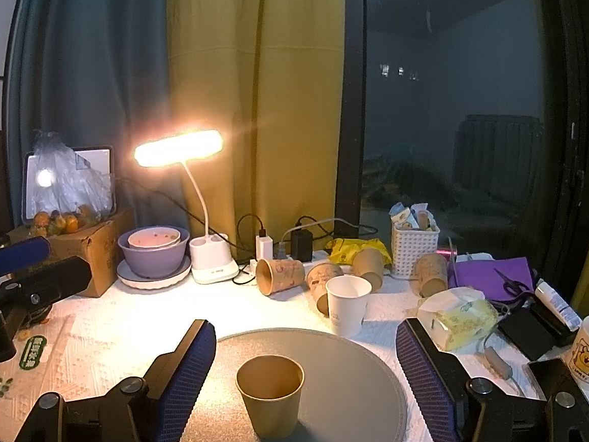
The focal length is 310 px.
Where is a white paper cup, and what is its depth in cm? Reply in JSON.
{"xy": [347, 303], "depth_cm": 45.4}
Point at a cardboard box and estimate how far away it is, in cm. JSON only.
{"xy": [92, 247], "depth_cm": 50.3}
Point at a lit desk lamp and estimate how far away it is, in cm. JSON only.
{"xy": [181, 148], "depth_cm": 48.4}
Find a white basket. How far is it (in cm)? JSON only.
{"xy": [415, 240], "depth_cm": 63.6}
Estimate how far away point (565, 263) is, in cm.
83.7
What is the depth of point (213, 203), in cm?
65.8
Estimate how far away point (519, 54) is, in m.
0.763
